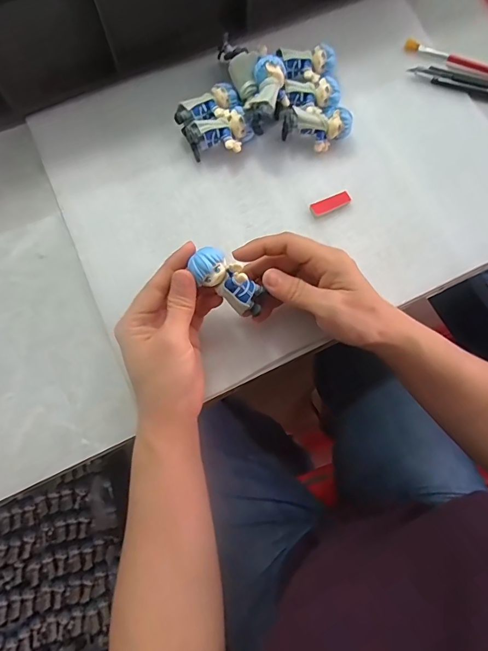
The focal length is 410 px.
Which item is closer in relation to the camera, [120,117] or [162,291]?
[162,291]

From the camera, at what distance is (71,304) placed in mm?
352

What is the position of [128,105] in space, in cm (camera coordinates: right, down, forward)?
(-11.3, -21.5, 40.3)

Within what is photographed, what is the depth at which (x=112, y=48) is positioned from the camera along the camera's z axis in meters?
0.373

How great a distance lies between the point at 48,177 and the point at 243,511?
1.326 ft

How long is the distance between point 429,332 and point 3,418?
34.1 cm

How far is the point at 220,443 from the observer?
20.32 inches

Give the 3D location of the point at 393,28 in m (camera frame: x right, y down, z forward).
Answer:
(0.152, -0.303, 0.420)

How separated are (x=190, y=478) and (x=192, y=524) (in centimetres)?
3.2

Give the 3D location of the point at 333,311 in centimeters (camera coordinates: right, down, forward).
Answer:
(6.2, -1.0, 28.5)

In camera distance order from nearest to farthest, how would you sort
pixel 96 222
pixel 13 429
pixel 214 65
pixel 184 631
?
pixel 184 631 < pixel 13 429 < pixel 96 222 < pixel 214 65

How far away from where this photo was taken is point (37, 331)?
1.139ft

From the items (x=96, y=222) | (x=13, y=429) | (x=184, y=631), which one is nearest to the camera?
(x=184, y=631)

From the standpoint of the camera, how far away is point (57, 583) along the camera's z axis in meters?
0.918

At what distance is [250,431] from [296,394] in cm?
27.0

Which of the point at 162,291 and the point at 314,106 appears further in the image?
the point at 314,106

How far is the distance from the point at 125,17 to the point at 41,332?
0.283 m

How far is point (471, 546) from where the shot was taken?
0.764 feet

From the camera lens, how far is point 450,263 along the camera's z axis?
0.366 meters

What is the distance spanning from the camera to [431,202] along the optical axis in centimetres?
38.3

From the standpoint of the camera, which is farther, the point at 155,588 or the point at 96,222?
the point at 96,222

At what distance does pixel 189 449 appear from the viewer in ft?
0.973

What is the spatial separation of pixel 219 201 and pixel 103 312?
0.469 feet
